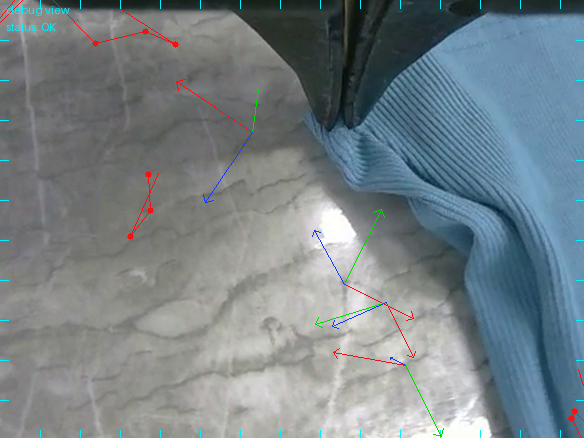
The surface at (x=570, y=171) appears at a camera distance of 161 mm.
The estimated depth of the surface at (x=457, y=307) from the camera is 143 mm.
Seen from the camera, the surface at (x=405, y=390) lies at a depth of 134 mm.
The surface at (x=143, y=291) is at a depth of 133 mm.
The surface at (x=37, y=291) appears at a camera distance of 129 mm.
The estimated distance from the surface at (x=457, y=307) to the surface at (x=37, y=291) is 100 mm.
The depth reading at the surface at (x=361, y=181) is 146 mm.
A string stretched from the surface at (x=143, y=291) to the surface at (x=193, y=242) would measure 16 mm.
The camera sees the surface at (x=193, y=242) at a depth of 138 mm.
